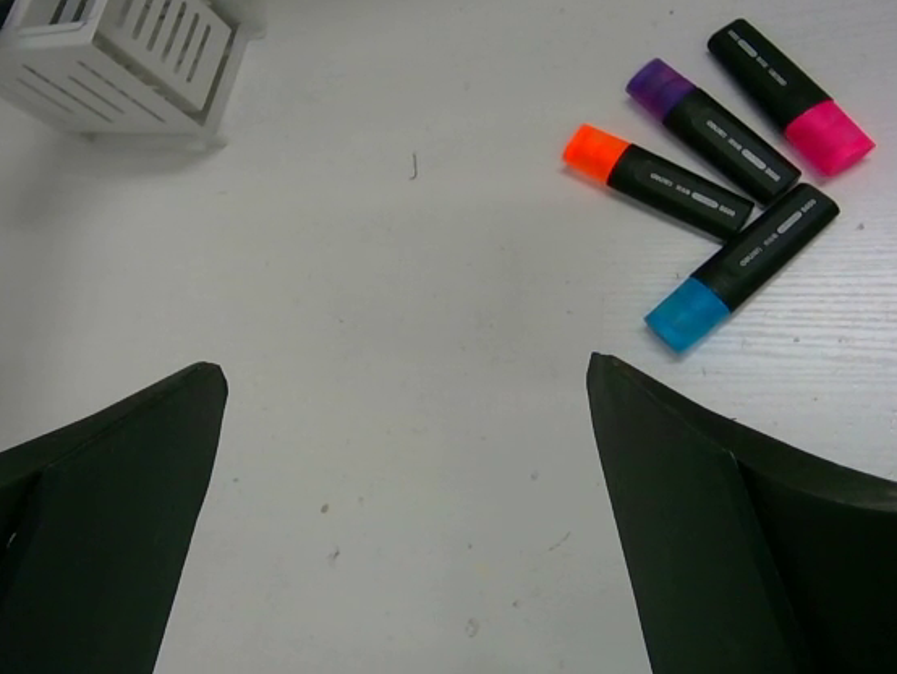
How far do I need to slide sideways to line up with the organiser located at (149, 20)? left by 18.5 cm
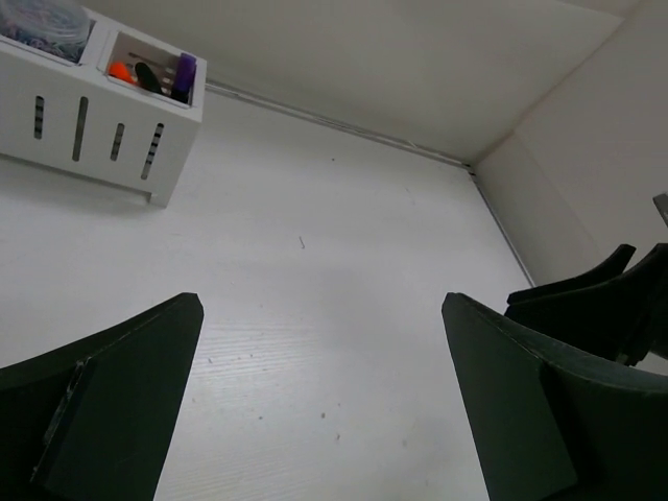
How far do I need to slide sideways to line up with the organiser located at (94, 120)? left by 20.9 cm
